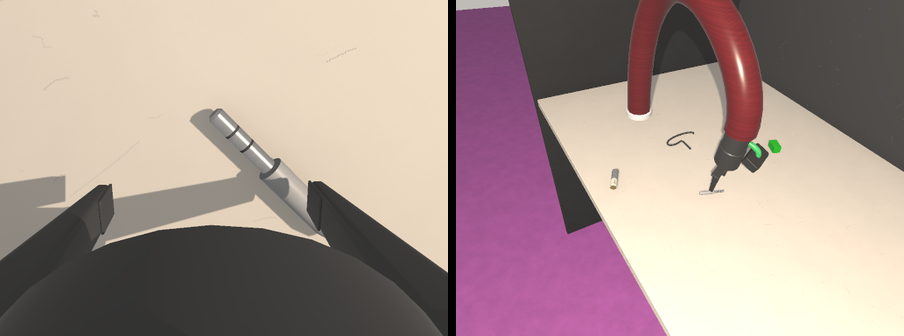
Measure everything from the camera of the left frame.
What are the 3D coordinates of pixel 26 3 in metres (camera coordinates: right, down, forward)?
(-0.066, -0.055, 0.142)

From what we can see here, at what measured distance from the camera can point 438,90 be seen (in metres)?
0.151

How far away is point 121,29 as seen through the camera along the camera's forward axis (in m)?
0.145

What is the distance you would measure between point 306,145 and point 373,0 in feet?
0.176

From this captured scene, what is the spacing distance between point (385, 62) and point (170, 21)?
0.242 ft

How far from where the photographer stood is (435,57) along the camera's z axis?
146 mm

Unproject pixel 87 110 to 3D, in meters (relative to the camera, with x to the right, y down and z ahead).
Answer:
(-0.050, -0.021, 0.159)

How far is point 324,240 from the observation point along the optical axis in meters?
0.182

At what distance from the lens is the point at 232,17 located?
0.142 metres

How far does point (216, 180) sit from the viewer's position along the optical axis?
171mm

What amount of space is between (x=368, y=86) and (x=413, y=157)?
0.112ft

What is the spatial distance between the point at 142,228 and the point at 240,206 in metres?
0.043

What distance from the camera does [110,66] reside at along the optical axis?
0.496 feet

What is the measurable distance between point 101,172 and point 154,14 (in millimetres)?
65

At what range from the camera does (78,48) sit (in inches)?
5.84

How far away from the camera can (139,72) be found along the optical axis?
15.2cm

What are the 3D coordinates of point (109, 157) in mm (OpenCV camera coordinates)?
(-45, -4, 167)
